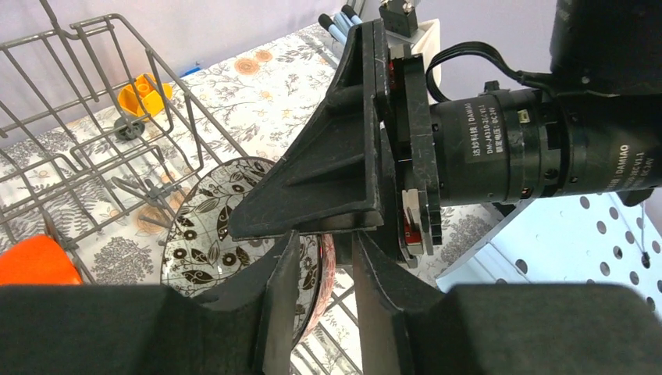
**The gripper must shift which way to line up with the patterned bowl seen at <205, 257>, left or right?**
Left.

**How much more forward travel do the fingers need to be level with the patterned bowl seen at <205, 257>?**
0.026 meters.

